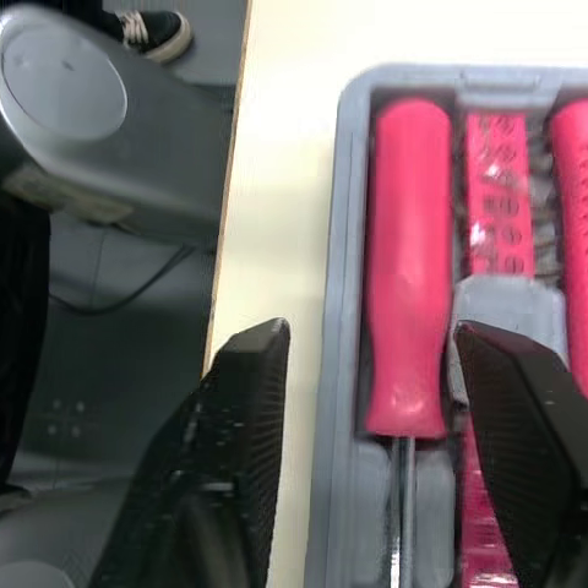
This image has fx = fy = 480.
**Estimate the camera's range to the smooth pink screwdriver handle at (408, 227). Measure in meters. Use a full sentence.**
Relative to the camera, the smooth pink screwdriver handle at (408, 227) sits at a depth of 0.125 m.

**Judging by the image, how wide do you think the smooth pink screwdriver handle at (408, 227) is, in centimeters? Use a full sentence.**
The smooth pink screwdriver handle at (408, 227) has a width of 2.1 cm.

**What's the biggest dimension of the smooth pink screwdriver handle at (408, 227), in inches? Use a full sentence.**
The length of the smooth pink screwdriver handle at (408, 227) is about 3.4 in.

